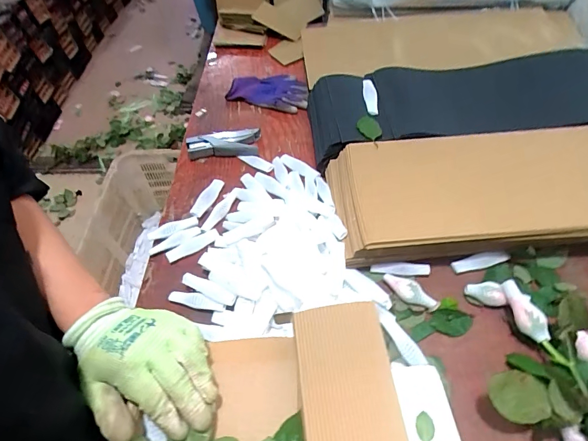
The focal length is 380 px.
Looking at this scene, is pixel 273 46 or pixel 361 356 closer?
pixel 361 356

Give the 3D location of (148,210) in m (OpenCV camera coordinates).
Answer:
(-0.646, -0.043, 1.683)

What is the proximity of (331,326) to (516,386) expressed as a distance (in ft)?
0.763

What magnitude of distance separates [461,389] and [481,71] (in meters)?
0.629

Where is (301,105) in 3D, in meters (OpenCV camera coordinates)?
(0.016, -0.261, 0.857)

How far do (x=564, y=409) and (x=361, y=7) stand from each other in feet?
3.043

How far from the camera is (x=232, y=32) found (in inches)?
41.76

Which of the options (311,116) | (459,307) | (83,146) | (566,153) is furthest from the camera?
(83,146)

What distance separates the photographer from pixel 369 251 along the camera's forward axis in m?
0.556

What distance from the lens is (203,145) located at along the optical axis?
78.0cm

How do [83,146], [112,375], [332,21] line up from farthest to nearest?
[83,146], [332,21], [112,375]

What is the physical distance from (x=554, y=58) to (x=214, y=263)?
0.775 metres

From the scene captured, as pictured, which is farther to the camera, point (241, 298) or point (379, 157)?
point (379, 157)

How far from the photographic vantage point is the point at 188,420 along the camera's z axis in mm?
334

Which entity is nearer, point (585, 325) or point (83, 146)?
point (585, 325)

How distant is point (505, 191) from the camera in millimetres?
718

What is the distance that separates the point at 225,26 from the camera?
107.1cm

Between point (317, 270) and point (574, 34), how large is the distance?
94.4cm

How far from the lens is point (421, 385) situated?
0.479 m

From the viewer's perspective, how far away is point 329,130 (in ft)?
2.389

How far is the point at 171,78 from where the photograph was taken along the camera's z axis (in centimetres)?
251.5

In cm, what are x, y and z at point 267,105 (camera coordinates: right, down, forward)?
(-6.1, -26.3, 86.5)

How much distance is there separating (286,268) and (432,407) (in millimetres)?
260
